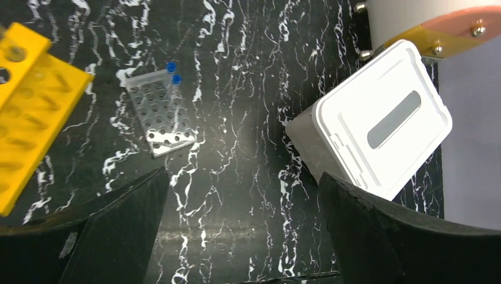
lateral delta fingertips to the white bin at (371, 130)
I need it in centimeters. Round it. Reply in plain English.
The left/right gap between the gripper fingers and the white bin at (371, 130) measures 21 centimetres right.
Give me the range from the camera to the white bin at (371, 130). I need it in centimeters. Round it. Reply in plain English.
Looking through the camera, the white bin at (371, 130) is about 42 centimetres away.
